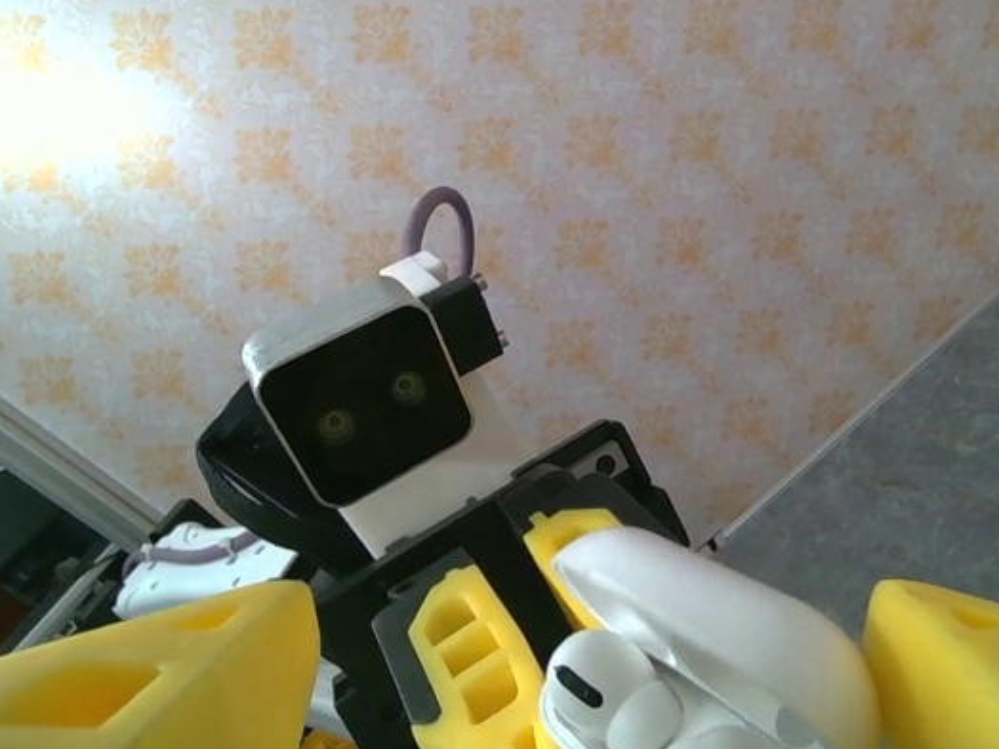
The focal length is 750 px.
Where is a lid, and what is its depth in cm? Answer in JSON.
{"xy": [746, 641], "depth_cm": 9.3}
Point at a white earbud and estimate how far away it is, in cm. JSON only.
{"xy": [607, 692], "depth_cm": 11.1}
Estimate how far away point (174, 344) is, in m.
0.667
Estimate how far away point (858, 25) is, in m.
0.670
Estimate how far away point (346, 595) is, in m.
0.180
